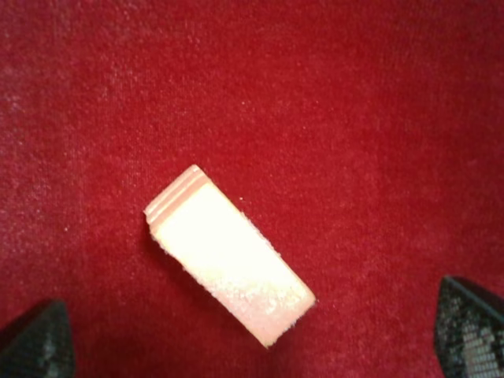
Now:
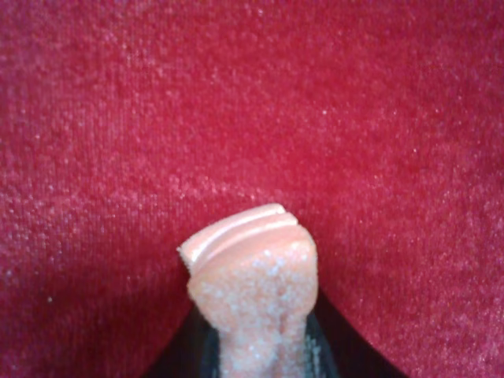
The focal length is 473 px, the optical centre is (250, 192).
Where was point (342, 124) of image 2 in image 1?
[255, 110]
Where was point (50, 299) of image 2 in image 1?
[66, 229]
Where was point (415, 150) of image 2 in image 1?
[304, 128]
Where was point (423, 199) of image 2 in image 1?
[312, 160]
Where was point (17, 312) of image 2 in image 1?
[43, 236]
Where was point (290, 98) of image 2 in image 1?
[220, 94]
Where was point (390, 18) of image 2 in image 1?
[281, 43]
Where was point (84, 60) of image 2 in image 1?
[87, 71]
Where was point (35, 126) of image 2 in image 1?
[56, 113]
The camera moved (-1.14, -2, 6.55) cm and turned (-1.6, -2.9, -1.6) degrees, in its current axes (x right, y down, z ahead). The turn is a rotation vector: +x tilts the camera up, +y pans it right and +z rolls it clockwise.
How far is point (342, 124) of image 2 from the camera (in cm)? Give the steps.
Match in image 1: (255, 110)
Lens distortion: small
With the camera's turn undone = (255, 110) rotated by (1.6, 2.9, 1.6) degrees = (282, 97)
Shift in x = 282 - 342 = -60 px
Pixels from centre = 282 - 250 = 32 px
Depth = (focal length × move right - pixels from centre × move ahead) / shift = (473 × (-1.14) - 32 × 6.55) / (-60) = (-539.22 - 209.6) / (-60) = -748.82 / (-60) = 12.5 cm
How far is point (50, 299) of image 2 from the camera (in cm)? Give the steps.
Match in image 1: (66, 229)
Lens distortion: small
With the camera's turn undone = (66, 229) rotated by (1.6, 2.9, 1.6) degrees = (93, 210)
Shift in y = 210 - 299 = -89 px
Pixels from centre = 210 - 192 = 18 px
Depth = (focal length × move down - pixels from centre × move ahead) / shift = (473 × (-2) - 18 × 6.55) / (-89) = (-946 - 117.9) / (-89) = -1063.9 / (-89) = 12.0 cm
